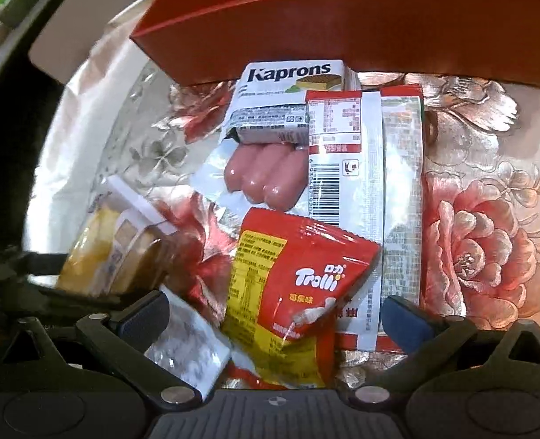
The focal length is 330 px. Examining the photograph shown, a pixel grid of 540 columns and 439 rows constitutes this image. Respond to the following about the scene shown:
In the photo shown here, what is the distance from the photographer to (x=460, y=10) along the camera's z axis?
11.7 cm

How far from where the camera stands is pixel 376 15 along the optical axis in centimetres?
14.2

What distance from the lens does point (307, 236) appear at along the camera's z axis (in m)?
0.153

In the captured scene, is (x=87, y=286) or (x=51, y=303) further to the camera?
(x=87, y=286)

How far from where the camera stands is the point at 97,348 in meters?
0.069

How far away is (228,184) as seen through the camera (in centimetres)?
19.6

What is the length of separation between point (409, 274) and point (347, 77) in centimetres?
11.9

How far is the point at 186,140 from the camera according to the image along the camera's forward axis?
23.8 cm

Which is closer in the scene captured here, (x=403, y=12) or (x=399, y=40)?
(x=403, y=12)

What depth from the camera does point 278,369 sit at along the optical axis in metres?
0.140

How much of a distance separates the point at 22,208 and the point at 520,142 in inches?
19.78

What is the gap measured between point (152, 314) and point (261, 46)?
0.171m

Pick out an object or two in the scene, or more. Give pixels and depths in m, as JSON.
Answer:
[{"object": "Trolli bag", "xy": [296, 289], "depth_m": 0.141}]

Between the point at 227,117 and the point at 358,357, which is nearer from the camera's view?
the point at 358,357

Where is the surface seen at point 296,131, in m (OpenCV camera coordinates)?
(0.014, -0.047, 0.171)

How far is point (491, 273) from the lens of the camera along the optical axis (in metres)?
0.132

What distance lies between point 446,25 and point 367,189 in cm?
9.9

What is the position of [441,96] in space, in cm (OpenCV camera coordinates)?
(10.0, -7.3, 16.6)
